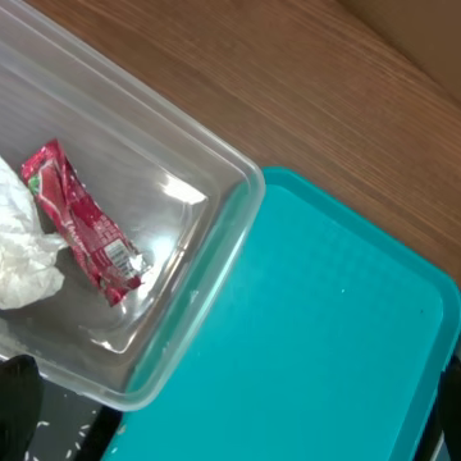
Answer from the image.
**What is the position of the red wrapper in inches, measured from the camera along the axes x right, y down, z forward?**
(-4.1, 0.8, 12.6)

